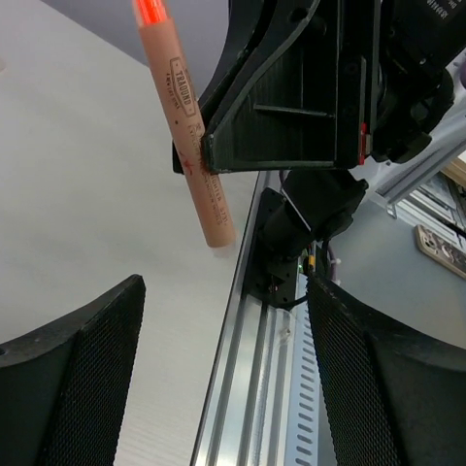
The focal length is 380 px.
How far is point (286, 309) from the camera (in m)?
0.470
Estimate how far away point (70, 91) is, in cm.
50.6
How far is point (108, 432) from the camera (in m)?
0.106
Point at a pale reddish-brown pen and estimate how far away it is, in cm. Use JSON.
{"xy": [157, 28], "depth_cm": 10.6}
